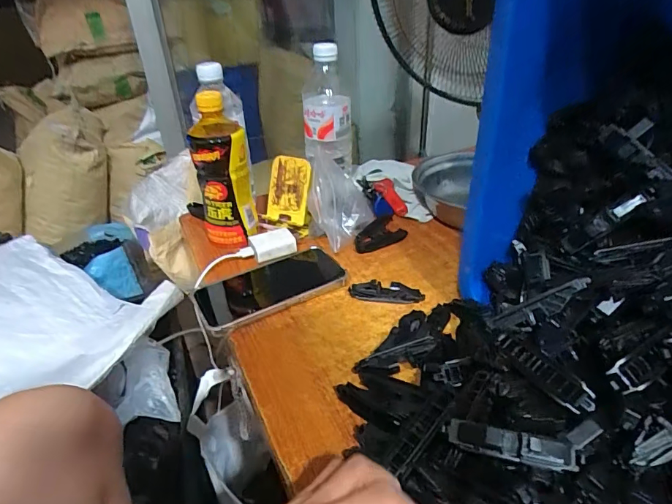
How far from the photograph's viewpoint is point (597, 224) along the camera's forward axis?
1.222ft

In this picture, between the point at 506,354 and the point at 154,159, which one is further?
the point at 154,159

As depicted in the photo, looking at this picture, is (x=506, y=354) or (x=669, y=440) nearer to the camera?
(x=669, y=440)

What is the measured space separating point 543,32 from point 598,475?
0.30m

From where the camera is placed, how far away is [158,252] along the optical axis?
686mm

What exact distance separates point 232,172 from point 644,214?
41.5 centimetres

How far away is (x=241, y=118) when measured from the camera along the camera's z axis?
0.60 m

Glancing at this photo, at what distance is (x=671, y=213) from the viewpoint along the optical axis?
34.6 centimetres

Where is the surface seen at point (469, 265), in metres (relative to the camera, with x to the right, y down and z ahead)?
(0.130, 0.013, 0.423)

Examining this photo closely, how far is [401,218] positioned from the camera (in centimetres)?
62.5

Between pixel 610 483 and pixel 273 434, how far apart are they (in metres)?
0.23

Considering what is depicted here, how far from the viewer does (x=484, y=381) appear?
12.38 inches

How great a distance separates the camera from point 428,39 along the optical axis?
113.8cm

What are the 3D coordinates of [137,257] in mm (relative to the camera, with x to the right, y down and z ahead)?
(-450, 14, 985)

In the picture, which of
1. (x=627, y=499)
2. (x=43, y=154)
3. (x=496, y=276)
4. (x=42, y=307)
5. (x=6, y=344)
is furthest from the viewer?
(x=43, y=154)

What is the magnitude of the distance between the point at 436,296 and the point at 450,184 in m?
0.26

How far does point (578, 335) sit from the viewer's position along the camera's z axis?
1.091 feet

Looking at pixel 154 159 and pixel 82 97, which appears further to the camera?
pixel 82 97

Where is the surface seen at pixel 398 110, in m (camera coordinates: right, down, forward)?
(0.230, -0.525, 1.618)

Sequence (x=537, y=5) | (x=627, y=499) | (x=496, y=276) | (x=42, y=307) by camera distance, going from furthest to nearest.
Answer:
(x=42, y=307)
(x=496, y=276)
(x=537, y=5)
(x=627, y=499)

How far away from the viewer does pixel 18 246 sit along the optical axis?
889 millimetres

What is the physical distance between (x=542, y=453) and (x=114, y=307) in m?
0.82

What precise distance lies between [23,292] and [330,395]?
710 mm
